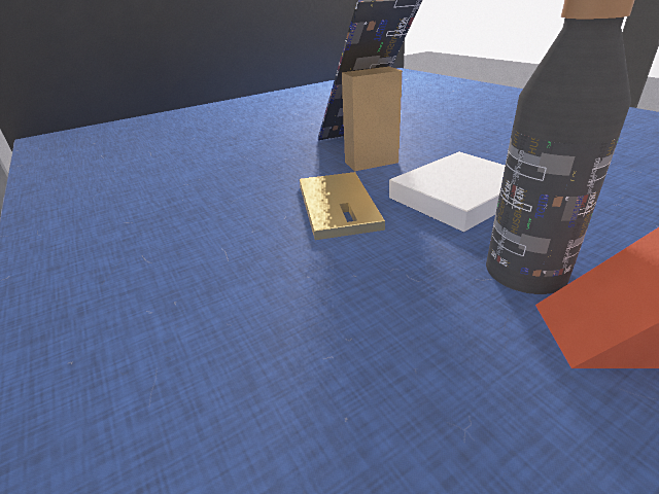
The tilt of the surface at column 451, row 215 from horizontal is 90 deg.
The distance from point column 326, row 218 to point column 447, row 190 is 111 mm.
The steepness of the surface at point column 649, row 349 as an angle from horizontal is 90 deg.
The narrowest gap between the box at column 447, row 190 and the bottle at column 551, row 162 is 34 mm.
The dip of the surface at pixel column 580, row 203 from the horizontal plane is 90 deg.
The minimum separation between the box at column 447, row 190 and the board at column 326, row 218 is 22 mm.
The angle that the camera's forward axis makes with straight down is 57 deg.
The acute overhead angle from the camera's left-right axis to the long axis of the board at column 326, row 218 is 80 deg.
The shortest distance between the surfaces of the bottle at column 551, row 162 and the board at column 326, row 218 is 87 mm.
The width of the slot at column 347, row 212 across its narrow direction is 9 mm.
